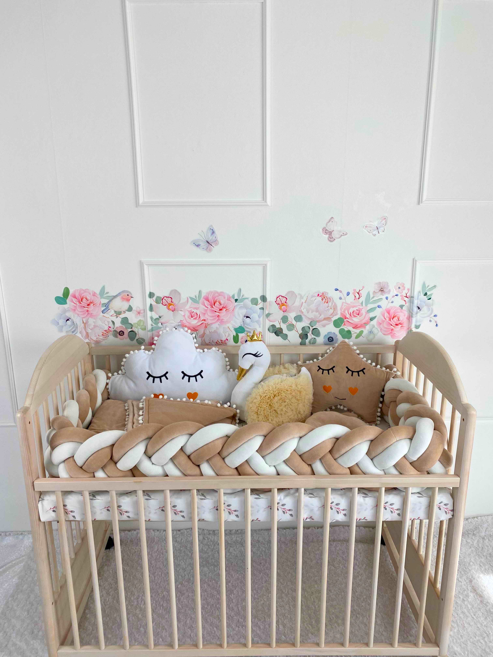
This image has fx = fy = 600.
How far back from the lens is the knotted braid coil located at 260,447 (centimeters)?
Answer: Looks like 170.3 cm.
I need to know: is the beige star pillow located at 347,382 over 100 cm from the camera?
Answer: Yes
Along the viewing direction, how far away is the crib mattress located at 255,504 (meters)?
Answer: Maybe 1.773 m.
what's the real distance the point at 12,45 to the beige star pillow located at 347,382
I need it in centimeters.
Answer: Close to 164.8 cm.
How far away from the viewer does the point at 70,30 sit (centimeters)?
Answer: Depth: 205.2 cm.
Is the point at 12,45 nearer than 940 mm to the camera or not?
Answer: No
